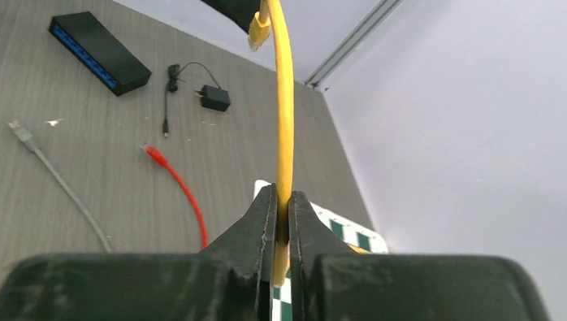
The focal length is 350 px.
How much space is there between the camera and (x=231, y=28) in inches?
32.64

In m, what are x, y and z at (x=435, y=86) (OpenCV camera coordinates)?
(0.321, -0.156, 0.729)

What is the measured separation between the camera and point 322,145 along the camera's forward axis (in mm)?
820

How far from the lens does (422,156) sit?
72.4 cm

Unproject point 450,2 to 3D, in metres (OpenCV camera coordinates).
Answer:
(0.359, -0.341, 0.739)

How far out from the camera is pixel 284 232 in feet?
0.392

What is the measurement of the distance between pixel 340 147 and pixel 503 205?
0.380 m

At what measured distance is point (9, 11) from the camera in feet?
1.647

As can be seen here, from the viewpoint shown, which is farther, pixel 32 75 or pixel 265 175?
pixel 265 175

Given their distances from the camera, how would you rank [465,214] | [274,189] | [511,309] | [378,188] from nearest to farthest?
[511,309], [274,189], [465,214], [378,188]

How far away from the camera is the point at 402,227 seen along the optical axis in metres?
0.725

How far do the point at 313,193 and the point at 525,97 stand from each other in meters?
0.411

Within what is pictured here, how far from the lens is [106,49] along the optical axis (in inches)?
21.14

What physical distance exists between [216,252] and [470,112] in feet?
2.295

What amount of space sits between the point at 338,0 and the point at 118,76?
553 mm

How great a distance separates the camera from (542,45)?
0.587 meters

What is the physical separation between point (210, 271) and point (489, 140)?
70.4 cm

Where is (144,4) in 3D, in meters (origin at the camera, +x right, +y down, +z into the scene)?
(-0.296, -0.331, 0.744)

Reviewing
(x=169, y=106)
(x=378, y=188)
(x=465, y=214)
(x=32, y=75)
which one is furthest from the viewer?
(x=378, y=188)

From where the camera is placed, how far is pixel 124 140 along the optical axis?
1.630 ft

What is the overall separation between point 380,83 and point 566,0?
14.72 inches

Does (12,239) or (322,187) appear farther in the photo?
(322,187)

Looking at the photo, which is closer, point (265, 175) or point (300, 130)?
point (265, 175)
